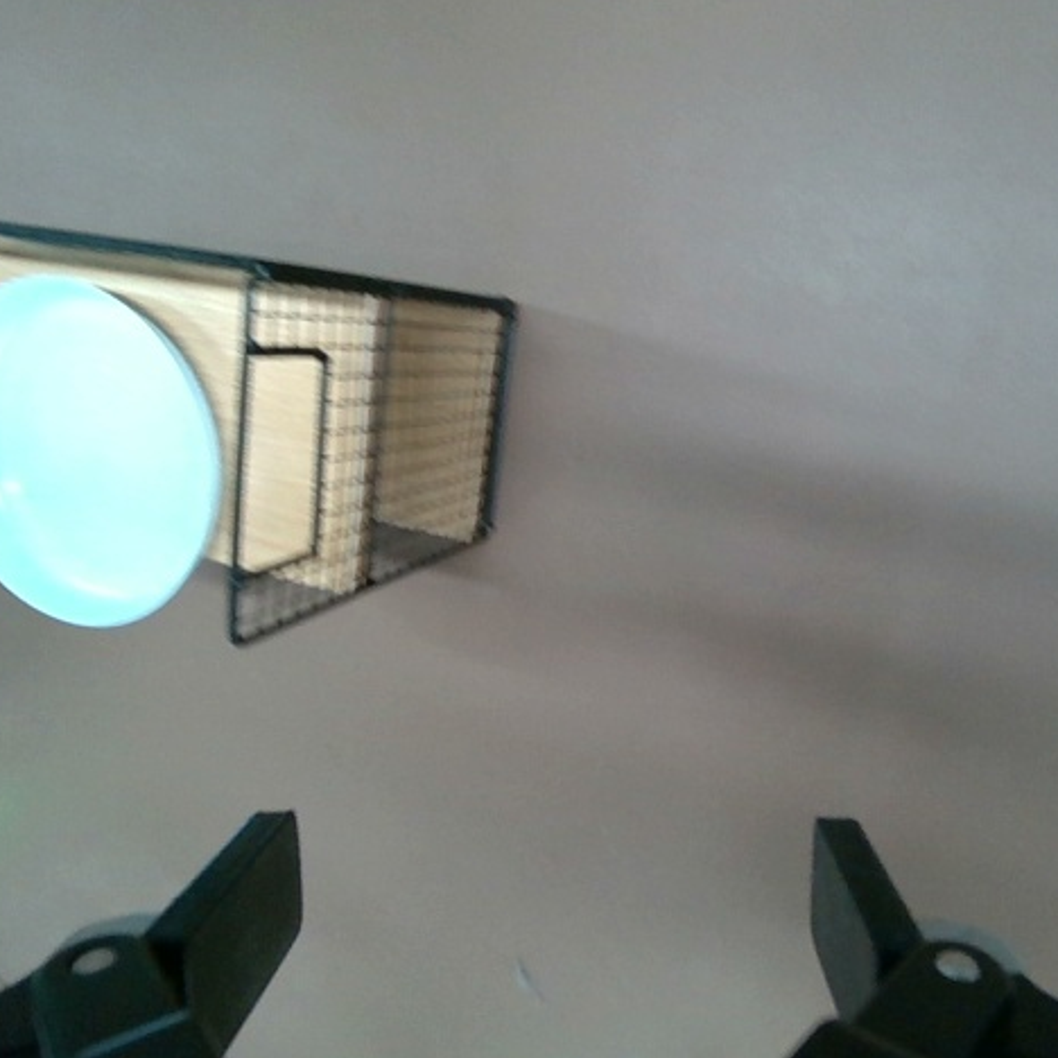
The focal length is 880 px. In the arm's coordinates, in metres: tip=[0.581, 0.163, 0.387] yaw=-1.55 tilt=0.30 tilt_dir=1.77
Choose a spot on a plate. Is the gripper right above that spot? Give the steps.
Plate: pixel (77, 444)
Going straight down, the gripper lands at: (788, 513)
Error right in the picture ≈ -0.365 m
Error up in the picture ≈ 0.053 m
Picture right, in the arm's axes = (cos(yaw), sin(yaw)) = (cos(-1.55), sin(-1.55)) = (0.021, -1.000)
Picture up, in the arm's axes = (-sin(yaw), cos(yaw)) = (1.000, 0.021)
Move = error right * picture right + error up * picture up = -0.365 * (0.021, -1.000) + 0.053 * (1.000, 0.021) = (0.045, 0.366) m
Goal = tip + move = (0.581, 0.163) + (0.045, 0.366) = (0.626, 0.529) m
Length of the move = sqrt(0.045^2 + 0.366^2) = 0.369 m
Lined up (within 0.02 m)? 0.369 >= 0.02, so no
